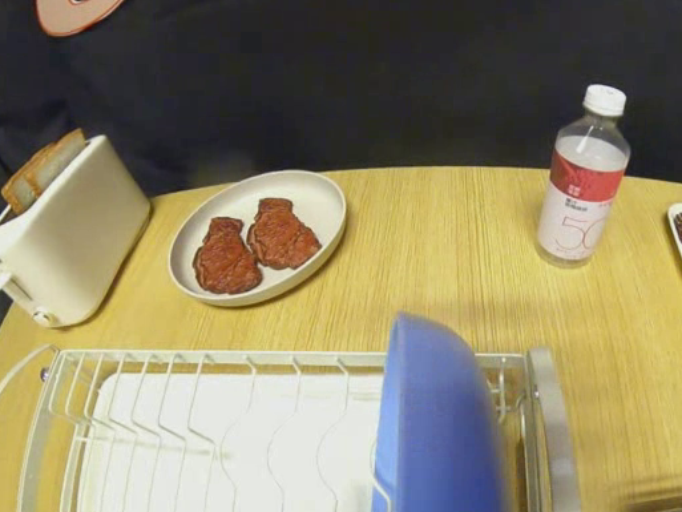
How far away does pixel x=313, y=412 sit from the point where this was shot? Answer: Roughly 0.288 m
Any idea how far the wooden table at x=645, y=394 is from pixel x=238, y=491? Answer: Roughly 0.309 m
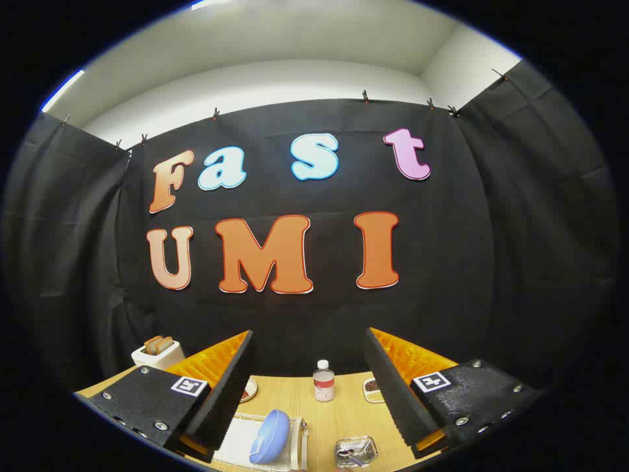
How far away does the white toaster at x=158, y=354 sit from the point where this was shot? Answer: Roughly 0.415 m
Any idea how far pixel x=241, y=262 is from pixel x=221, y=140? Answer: Roughly 0.612 m
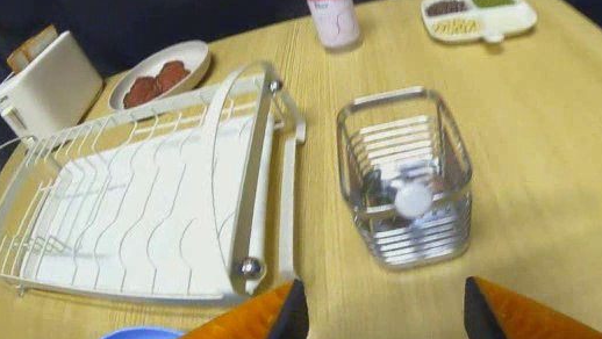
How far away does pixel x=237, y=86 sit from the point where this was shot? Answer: Roughly 0.347 m
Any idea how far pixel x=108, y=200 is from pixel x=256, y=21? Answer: Roughly 0.469 m
